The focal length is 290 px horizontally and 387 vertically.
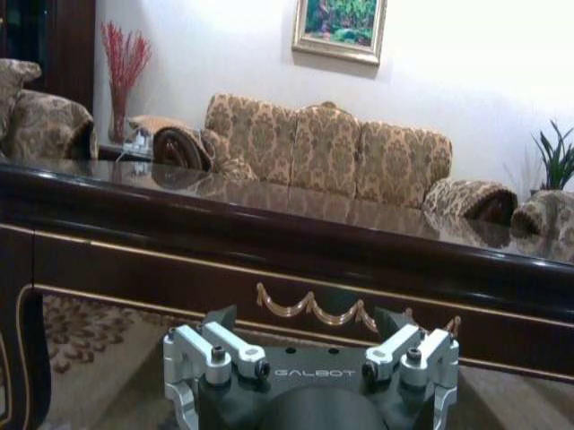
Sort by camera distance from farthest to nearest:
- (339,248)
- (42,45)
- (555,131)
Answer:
(555,131) → (42,45) → (339,248)

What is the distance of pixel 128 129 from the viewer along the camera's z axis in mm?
2635

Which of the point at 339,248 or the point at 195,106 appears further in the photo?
the point at 195,106

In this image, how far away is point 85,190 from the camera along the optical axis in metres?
0.62

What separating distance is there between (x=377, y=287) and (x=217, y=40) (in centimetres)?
259.4

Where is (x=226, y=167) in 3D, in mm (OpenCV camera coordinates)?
(-425, -247, 1975)

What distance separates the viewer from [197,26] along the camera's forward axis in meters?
2.69

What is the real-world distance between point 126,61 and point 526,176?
3.77 metres

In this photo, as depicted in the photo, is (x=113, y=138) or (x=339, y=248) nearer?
(x=339, y=248)

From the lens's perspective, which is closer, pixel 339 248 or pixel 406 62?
pixel 339 248

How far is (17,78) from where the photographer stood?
129.4 centimetres

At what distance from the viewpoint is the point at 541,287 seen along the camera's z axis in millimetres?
627

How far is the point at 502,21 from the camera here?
2607 mm

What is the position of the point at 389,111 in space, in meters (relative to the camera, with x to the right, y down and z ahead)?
(0.932, -0.733, 2.708)

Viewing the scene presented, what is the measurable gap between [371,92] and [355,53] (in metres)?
0.31

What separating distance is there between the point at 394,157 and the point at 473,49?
3.773 ft

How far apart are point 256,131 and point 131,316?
1.51 m

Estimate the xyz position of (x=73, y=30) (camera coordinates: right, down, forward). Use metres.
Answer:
(-1.834, -1.192, 2.482)

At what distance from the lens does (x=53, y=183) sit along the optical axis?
0.61 meters

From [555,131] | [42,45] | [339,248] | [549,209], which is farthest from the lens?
[555,131]

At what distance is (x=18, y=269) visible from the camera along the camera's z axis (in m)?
0.66

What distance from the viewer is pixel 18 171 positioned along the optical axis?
60.8 centimetres

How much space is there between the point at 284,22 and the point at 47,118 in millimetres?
1987
